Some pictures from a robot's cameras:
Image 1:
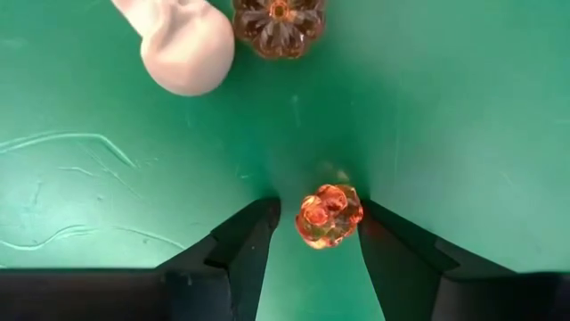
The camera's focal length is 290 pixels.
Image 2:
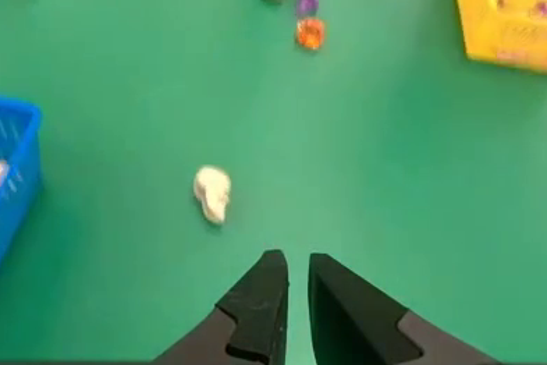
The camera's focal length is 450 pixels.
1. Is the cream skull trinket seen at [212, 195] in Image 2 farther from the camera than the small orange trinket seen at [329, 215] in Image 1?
yes
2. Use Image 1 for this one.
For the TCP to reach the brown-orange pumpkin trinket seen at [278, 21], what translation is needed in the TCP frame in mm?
13 mm to the left, 63 mm up, 17 mm back
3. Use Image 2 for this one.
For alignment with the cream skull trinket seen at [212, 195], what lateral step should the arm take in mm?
37 mm to the left
